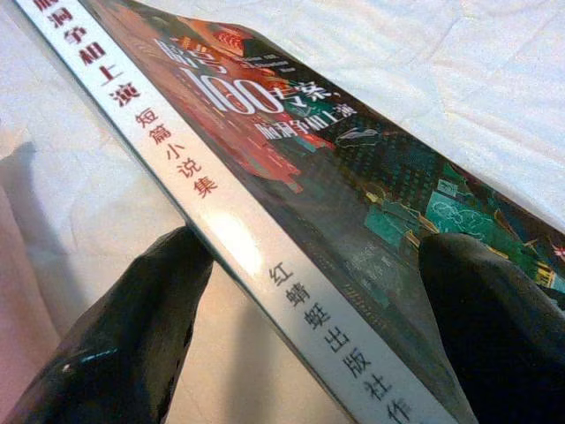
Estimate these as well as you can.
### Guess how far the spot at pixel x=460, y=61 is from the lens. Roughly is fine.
21cm

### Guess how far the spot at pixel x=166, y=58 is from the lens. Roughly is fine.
13cm

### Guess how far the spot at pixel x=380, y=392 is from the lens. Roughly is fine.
6cm

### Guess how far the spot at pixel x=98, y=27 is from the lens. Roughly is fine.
9cm

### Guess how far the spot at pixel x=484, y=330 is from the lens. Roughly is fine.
7cm

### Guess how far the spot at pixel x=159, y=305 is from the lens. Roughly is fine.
7cm

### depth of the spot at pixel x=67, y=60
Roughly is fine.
8cm

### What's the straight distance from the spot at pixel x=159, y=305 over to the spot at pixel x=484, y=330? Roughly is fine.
6cm

